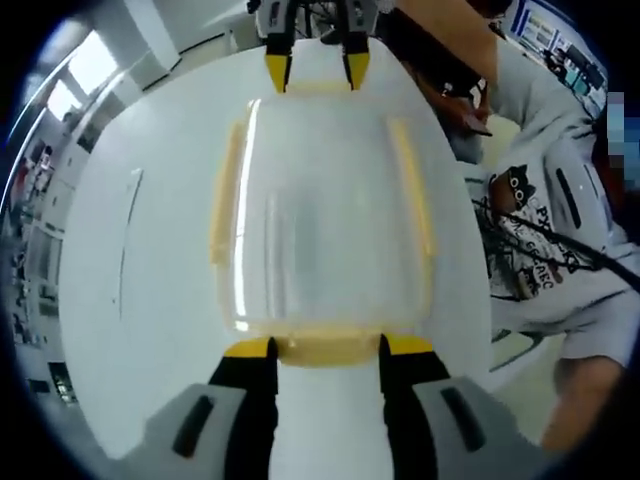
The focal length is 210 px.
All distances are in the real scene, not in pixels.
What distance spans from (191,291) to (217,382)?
20.7cm

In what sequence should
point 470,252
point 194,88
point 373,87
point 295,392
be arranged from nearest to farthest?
point 295,392
point 470,252
point 373,87
point 194,88

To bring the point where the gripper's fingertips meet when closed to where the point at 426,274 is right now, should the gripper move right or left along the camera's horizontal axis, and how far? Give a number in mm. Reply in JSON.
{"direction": "right", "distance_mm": 113}

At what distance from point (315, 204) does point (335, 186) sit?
3.0 centimetres

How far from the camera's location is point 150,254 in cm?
24.2

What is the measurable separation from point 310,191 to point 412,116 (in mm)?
233

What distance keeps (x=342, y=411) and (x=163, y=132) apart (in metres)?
0.596

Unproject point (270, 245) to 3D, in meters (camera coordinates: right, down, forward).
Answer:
(-0.051, 0.006, 0.193)

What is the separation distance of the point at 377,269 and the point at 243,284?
12.5cm

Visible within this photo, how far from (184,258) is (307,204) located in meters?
0.184

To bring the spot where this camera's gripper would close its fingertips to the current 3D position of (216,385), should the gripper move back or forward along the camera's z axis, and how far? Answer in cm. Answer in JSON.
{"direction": "back", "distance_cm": 6.6}

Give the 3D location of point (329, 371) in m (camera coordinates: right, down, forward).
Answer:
(0.005, 0.140, 0.192)

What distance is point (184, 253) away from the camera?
0.783 ft

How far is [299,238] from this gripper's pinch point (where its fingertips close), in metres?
0.089

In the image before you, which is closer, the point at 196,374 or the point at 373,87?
the point at 196,374

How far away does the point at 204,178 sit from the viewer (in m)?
0.271

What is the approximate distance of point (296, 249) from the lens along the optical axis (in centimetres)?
19.1

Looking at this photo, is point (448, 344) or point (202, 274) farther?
point (202, 274)

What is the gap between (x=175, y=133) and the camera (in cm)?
31.4

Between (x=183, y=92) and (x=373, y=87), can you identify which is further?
(x=183, y=92)

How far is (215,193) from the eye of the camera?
261mm

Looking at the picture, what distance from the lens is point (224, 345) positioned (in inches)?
8.01

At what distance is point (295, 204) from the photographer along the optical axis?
20.8 cm

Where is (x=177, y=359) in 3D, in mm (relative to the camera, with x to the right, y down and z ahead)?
(-199, 163, 197)

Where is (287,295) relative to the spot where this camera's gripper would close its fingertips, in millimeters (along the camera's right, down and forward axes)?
(-30, -1, 55)

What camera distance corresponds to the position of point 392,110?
289 millimetres

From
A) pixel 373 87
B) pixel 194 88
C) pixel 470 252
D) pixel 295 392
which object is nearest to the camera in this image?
pixel 295 392
